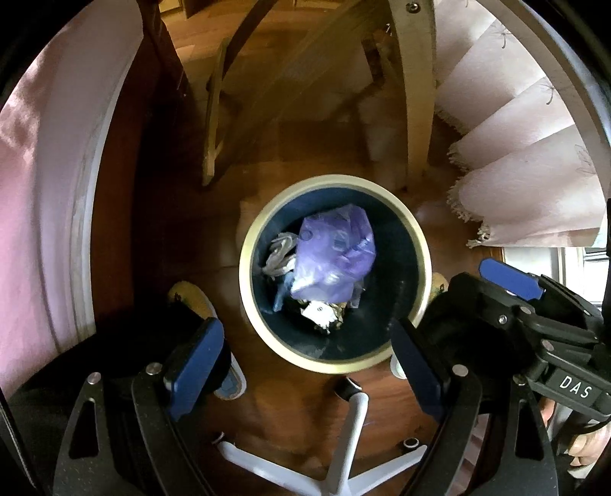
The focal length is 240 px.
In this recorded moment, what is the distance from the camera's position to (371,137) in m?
0.560

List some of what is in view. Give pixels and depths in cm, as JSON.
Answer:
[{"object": "round cream-rimmed dark-blue waste bin", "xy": [419, 244], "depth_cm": 28.3}, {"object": "crumpled purple plastic bag", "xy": [335, 260], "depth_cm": 30.1}]

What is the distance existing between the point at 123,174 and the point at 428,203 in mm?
692

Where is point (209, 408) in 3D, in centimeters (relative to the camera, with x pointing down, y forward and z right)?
(36.6, 45.5, -23.3)

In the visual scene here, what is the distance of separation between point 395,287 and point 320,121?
0.462 meters

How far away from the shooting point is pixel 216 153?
334mm

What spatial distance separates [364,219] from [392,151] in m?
0.389

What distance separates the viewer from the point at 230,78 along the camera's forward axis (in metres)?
0.519

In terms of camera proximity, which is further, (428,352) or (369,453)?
(369,453)

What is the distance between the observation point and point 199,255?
0.480 meters

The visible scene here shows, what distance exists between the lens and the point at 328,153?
540 millimetres

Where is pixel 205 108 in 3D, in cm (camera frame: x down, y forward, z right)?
(-40.8, 50.2, -27.0)

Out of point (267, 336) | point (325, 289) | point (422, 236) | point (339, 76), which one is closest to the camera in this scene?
point (267, 336)

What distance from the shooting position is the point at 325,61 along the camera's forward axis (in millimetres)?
163

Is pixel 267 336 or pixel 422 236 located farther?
pixel 422 236

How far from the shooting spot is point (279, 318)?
0.356 m

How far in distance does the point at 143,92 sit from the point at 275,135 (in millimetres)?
341

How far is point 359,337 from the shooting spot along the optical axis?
0.332m
